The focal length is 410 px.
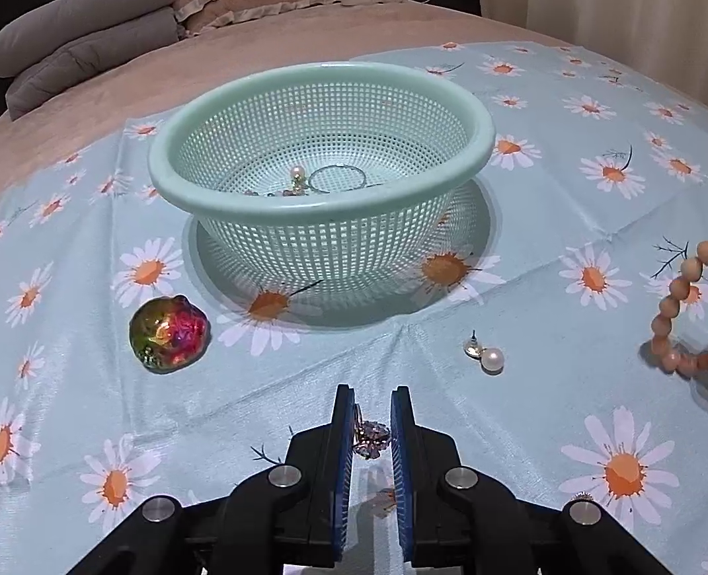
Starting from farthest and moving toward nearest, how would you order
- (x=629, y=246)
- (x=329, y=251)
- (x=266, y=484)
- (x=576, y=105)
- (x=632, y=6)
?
(x=632, y=6), (x=576, y=105), (x=629, y=246), (x=329, y=251), (x=266, y=484)

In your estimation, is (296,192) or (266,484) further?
(296,192)

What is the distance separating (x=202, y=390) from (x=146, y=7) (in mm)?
1251

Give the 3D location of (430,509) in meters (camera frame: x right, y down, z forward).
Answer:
(0.015, 0.044, 0.071)

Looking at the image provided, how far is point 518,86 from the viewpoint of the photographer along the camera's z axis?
1.428 ft

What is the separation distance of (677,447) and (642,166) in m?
0.276

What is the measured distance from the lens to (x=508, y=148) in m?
0.323

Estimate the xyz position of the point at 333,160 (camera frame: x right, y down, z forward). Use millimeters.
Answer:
(-17, -105, 326)

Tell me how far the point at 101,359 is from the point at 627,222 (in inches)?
14.67

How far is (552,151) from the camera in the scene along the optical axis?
1.057 ft

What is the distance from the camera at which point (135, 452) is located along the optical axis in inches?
6.68

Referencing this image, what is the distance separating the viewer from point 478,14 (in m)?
1.449

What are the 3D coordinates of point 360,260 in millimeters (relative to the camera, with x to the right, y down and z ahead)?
(3, -14, 211)

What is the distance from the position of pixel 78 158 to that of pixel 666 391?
63.6 cm

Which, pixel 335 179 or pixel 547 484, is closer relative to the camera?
pixel 547 484

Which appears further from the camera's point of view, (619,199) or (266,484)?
(619,199)

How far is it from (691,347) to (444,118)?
0.223 metres

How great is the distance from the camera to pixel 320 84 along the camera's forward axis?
0.993 ft

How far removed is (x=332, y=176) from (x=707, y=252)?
260 mm

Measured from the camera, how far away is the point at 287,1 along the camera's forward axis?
1.076 meters

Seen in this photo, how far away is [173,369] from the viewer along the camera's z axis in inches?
8.00

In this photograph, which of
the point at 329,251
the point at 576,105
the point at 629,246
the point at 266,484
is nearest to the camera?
the point at 266,484

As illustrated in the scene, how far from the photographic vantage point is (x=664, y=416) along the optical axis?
15.6 cm
